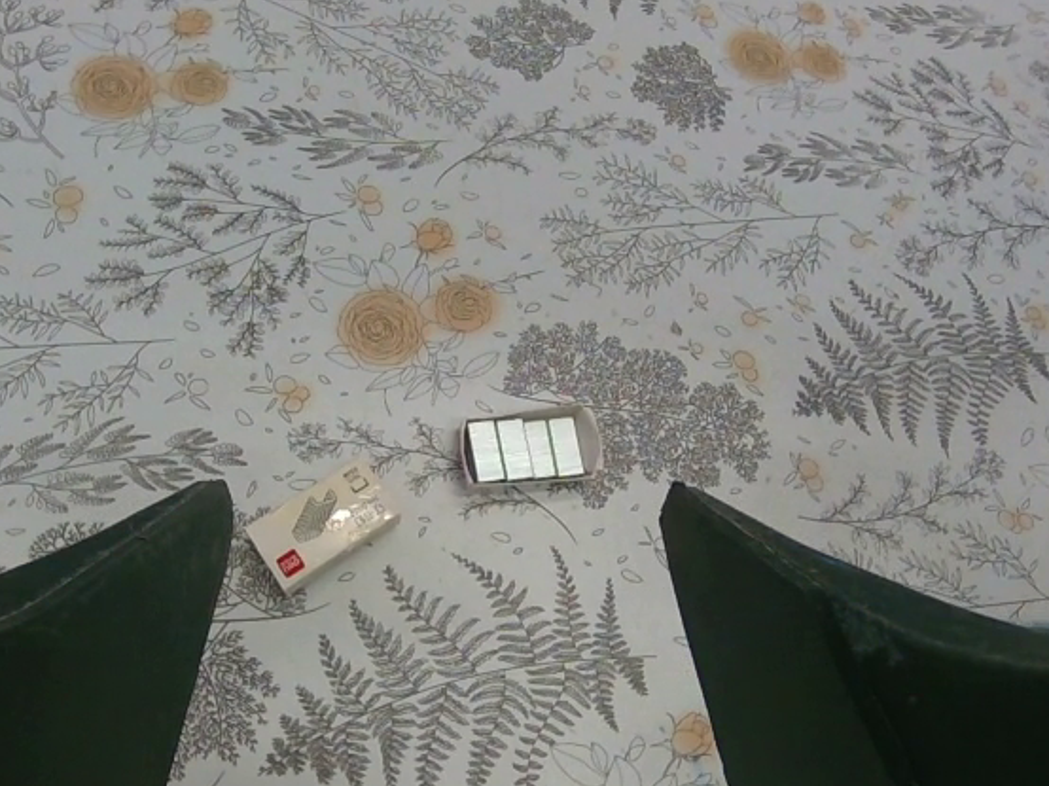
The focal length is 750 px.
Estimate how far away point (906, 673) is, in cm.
7.1
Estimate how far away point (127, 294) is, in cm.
33.0
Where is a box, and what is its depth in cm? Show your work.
Location: (345, 510)
Opposite edges: (266, 562), (381, 485)
Span in pixels = √((381 − 266)² + (562 − 485)²) = 138 px
True span ≈ 5.3 cm
Depth = focal length × true span ÷ span in pixels = 750 × 5.3 ÷ 138 = 28.8 cm
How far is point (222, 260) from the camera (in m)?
0.34
